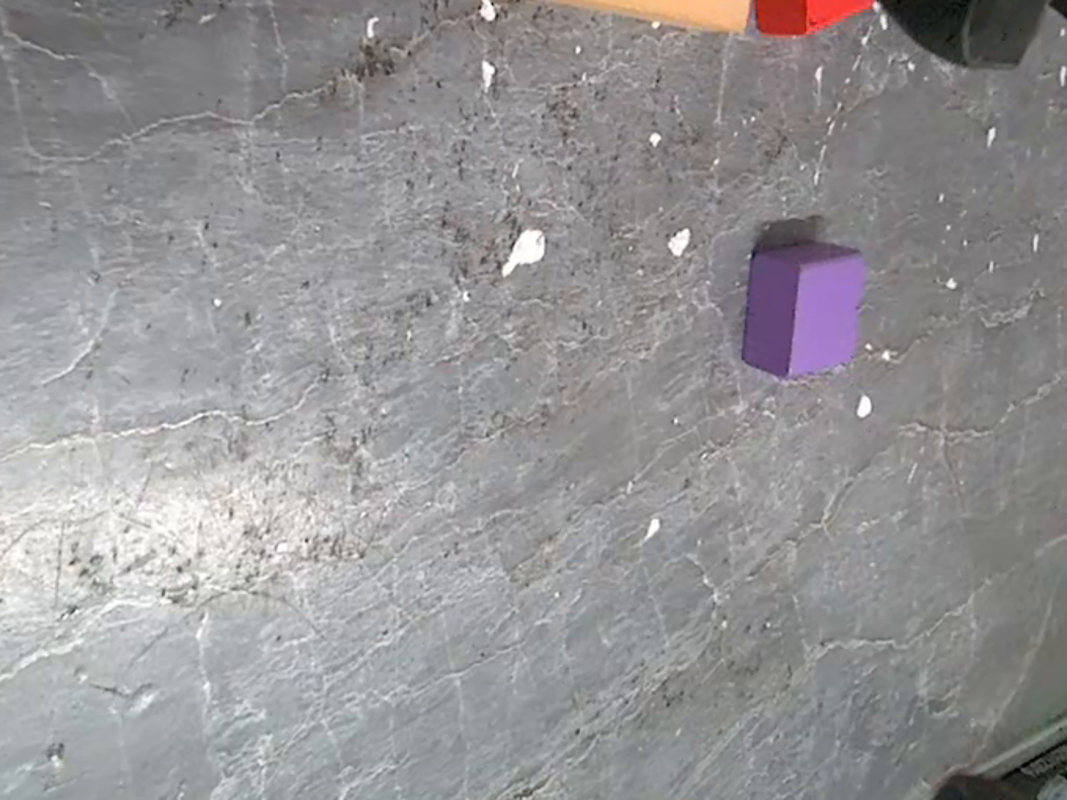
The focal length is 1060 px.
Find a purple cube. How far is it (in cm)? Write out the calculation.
Position in the image: (808, 282)
Opposite edges: (797, 375), (810, 242)
Size in pixels = √((810 - 797)² + (375 - 242)²) = 134 px
Actual size ≈ 3.3 cm
Distance = focal length × actual size / size in pixels = 1060 × 3.3 / 134 = 26.1 cm
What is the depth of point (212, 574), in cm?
20.1
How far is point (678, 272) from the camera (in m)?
0.267
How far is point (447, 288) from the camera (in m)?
0.223
